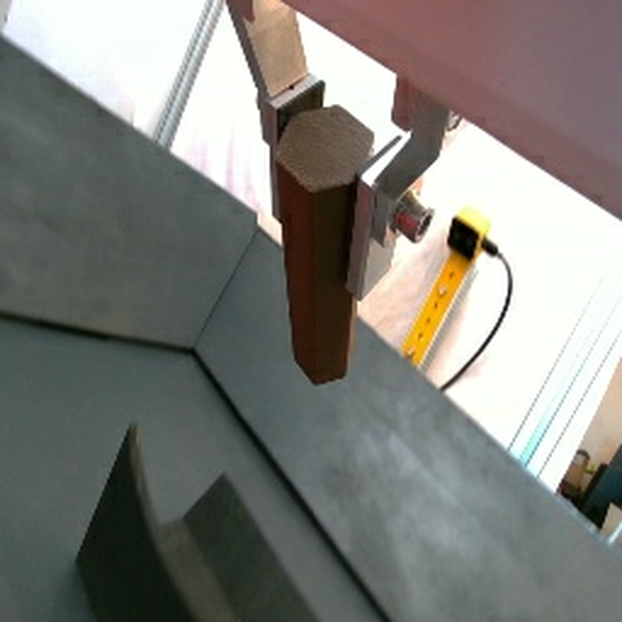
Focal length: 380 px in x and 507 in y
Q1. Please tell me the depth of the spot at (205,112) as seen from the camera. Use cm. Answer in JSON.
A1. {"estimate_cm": 91.2}

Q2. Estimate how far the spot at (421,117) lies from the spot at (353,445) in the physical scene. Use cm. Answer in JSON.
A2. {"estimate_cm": 36.9}

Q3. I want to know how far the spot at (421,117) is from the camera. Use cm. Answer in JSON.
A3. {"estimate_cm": 9.7}

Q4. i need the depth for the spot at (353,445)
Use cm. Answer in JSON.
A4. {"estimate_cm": 43.3}

